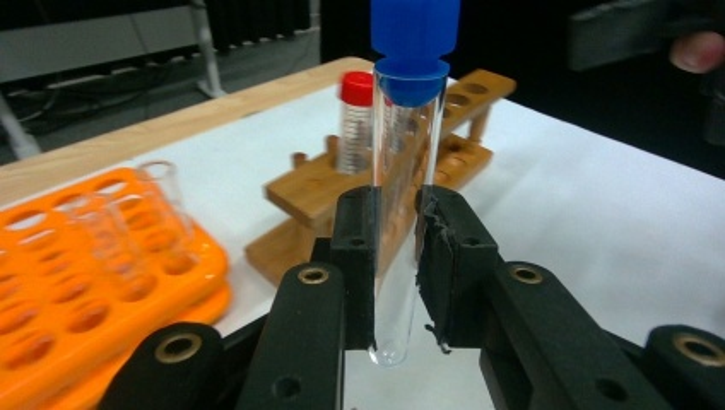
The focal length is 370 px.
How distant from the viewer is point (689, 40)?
0.532 ft

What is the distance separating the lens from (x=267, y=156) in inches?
14.03

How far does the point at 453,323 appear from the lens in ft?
0.27

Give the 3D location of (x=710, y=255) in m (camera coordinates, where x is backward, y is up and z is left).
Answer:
(-0.294, -0.040, -0.277)

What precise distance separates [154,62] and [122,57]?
21.04 inches

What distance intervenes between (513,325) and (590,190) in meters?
0.34

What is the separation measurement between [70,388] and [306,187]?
14.0 centimetres

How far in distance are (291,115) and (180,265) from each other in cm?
26.1

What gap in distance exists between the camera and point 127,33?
1416mm

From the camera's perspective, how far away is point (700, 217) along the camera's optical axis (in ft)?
1.07

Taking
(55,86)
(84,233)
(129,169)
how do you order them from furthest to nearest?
(55,86) > (129,169) > (84,233)

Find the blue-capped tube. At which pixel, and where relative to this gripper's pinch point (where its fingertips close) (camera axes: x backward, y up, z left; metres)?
(404, 171), offset (0.046, 0.014, 0.002)

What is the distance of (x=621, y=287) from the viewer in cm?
26.3

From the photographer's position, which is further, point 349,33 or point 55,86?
point 55,86

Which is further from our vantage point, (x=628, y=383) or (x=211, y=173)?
(x=211, y=173)

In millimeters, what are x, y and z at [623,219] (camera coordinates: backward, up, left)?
(-320, -12, -226)

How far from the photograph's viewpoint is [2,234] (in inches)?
7.88

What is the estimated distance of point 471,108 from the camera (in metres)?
0.27
